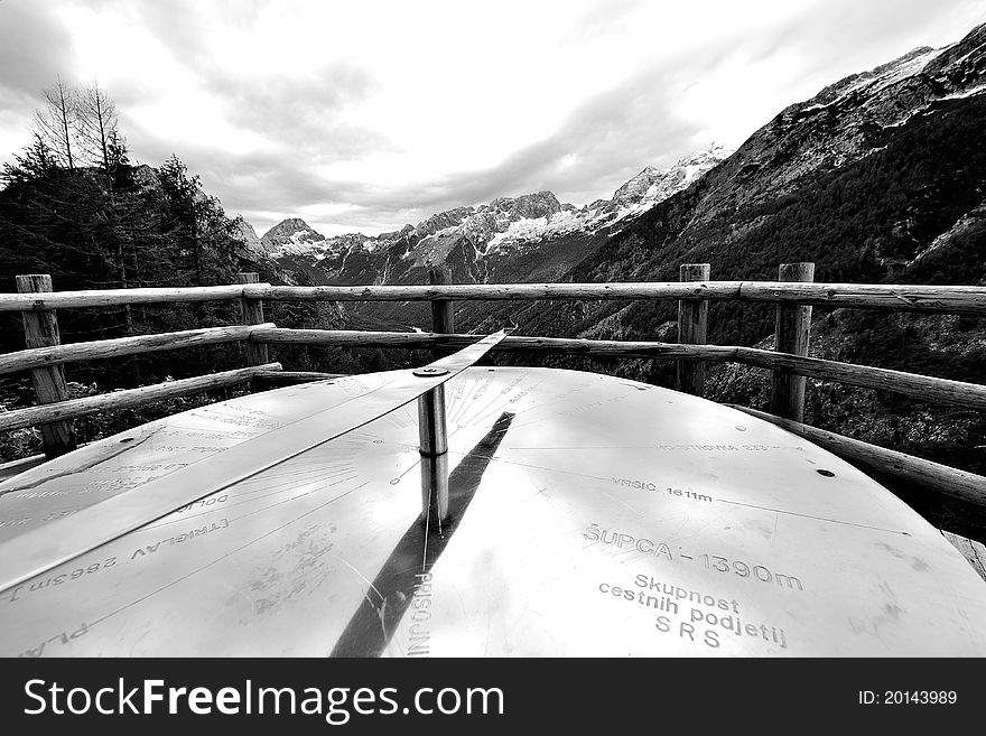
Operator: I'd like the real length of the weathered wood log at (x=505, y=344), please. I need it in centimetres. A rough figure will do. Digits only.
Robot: 319
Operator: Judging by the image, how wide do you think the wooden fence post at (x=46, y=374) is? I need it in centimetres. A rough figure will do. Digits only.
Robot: 17
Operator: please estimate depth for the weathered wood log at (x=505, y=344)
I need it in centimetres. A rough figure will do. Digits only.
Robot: 365
